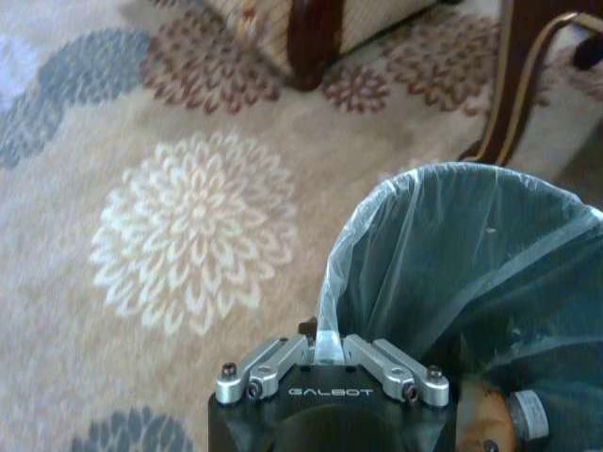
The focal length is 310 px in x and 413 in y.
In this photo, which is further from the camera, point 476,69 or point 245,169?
point 476,69

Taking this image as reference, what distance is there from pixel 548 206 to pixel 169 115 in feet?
2.836

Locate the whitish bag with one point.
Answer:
(326, 341)

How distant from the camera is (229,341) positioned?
53.3 centimetres

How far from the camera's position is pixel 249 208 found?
687 mm

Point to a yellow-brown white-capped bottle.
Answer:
(504, 418)

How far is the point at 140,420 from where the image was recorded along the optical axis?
46.9cm

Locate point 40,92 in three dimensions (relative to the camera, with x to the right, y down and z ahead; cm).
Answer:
(-73.4, -28.3, 84.6)

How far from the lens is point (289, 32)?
845mm

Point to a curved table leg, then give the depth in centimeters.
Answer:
(518,85), 61.5 centimeters

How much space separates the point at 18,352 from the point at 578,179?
4.017 feet

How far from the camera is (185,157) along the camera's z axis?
0.763 metres

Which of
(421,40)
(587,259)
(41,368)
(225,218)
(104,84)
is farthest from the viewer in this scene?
(421,40)

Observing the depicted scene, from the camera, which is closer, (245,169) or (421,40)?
(245,169)

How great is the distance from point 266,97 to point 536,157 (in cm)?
74.8

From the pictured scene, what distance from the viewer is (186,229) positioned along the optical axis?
0.653 meters

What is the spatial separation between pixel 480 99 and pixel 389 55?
31.3 cm

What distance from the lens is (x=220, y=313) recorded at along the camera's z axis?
0.559m

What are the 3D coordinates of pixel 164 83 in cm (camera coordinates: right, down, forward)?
(-42.5, -32.9, 92.0)

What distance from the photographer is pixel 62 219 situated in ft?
2.158
